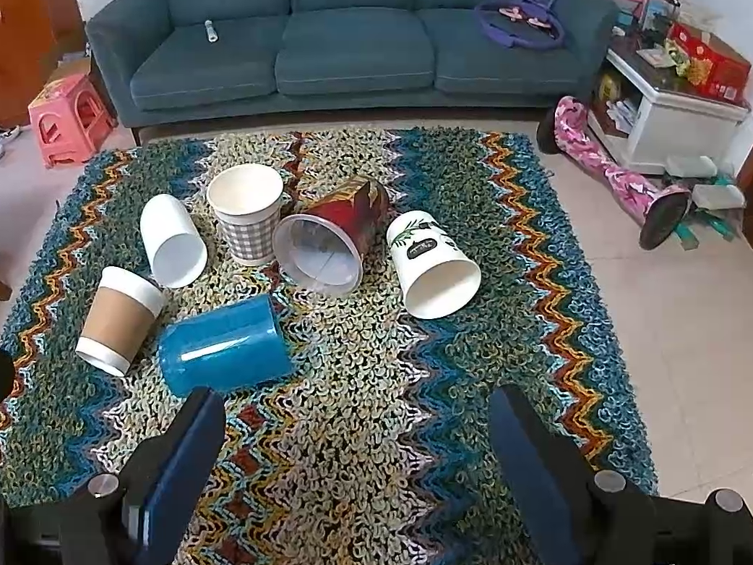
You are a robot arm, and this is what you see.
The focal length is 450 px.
How wide does the blue cup measure? Reply in plain English.
I'd estimate 6.4 centimetres.
How far off is the blue cup from whoever took this picture? Reply in plain English.
Its depth is about 32.6 centimetres.
